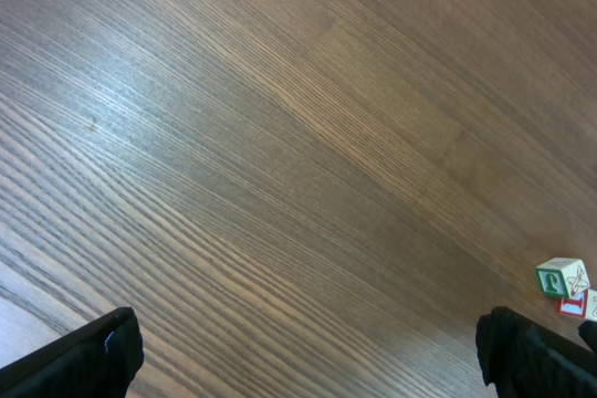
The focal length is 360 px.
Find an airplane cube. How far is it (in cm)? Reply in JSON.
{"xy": [563, 278], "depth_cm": 34.3}
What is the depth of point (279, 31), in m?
0.316
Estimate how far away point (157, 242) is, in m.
0.271
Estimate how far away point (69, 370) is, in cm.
6.9
